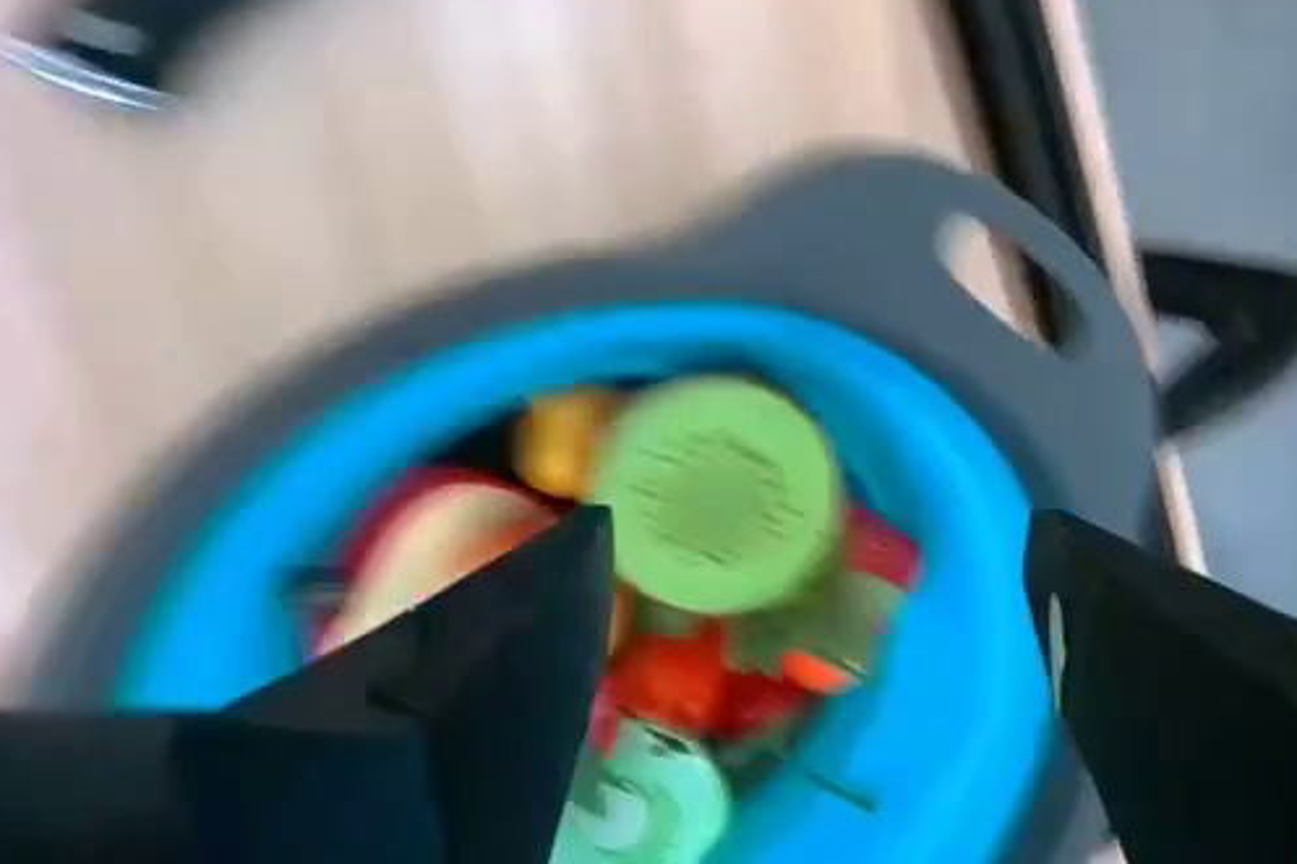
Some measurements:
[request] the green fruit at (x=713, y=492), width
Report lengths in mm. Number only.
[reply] 47
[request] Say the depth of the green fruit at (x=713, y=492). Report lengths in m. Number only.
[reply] 0.159
